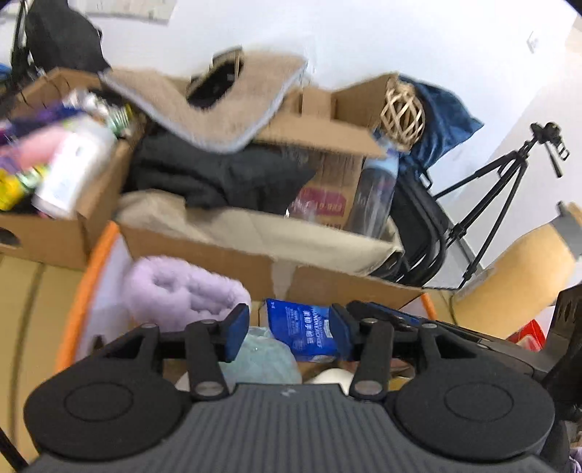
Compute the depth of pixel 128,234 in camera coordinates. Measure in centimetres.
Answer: That's 17.5 cm.
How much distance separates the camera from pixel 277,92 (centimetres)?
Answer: I'd estimate 35.8 cm.
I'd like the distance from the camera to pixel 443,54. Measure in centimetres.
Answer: I'd estimate 60.8 cm.
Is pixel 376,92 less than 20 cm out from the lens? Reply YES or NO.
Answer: NO.
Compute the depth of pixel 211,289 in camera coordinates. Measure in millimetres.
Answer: About 187 mm from the camera.
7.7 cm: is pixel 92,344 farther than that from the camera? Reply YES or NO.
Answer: YES.
